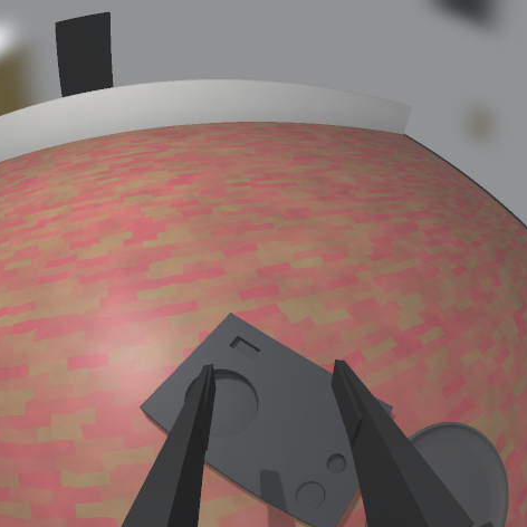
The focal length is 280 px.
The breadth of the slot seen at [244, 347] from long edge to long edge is 12 mm.
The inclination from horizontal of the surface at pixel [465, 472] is 0 degrees.
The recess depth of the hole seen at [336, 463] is 5 mm.
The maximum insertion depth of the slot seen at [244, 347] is 5 mm.
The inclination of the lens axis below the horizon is 44 degrees.
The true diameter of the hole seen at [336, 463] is 15 mm.
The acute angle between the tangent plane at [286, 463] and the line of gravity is 90 degrees.
